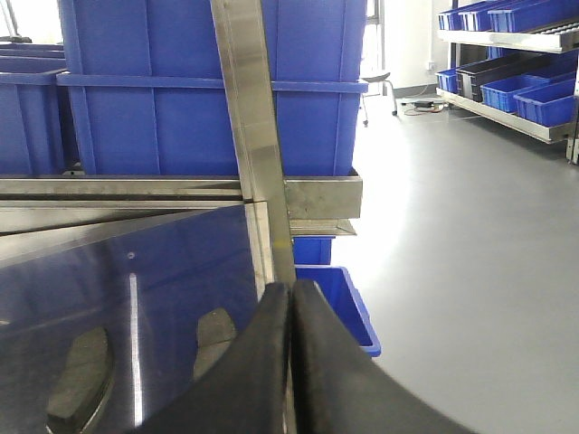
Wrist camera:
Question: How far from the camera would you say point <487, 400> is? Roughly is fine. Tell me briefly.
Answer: Its depth is about 1.5 meters.

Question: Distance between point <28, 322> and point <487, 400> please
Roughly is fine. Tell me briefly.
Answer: Approximately 1.5 meters.

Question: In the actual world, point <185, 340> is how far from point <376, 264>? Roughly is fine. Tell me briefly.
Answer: It's about 2.0 meters.

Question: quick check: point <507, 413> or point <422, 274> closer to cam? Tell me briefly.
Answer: Closer: point <507, 413>

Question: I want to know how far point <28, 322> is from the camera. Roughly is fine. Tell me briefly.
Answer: Looks like 0.4 meters.

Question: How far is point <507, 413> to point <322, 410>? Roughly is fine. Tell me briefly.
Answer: I'd say 1.6 meters.

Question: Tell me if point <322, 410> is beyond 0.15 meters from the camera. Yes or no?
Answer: No

